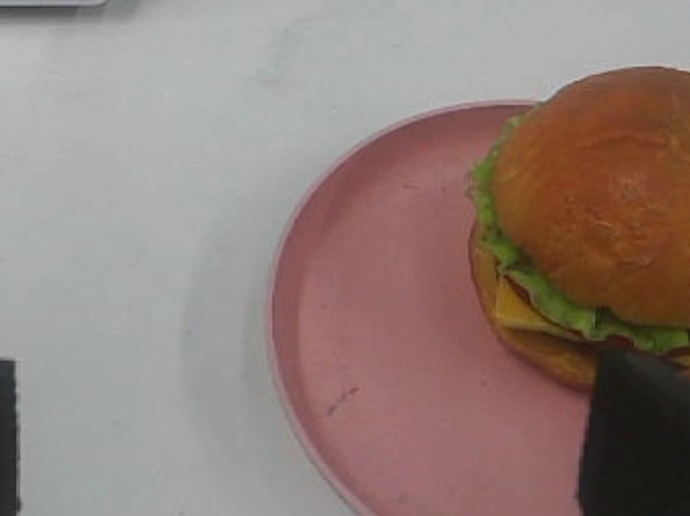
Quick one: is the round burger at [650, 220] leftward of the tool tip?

No

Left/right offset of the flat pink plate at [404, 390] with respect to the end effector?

Right: 4.4 cm

